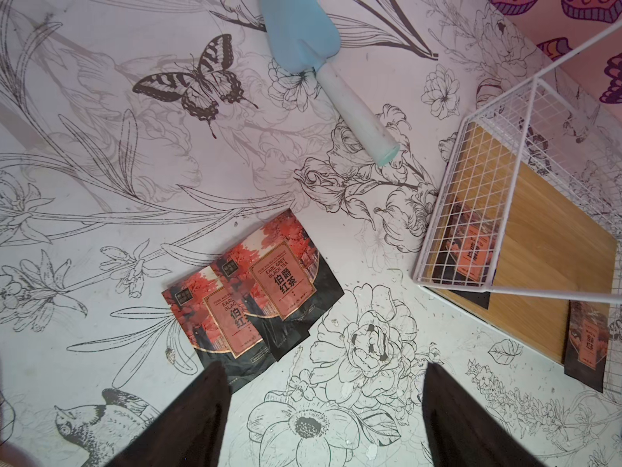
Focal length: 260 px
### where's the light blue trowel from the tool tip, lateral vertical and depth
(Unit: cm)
2cm to the left, 13cm up, 24cm forward

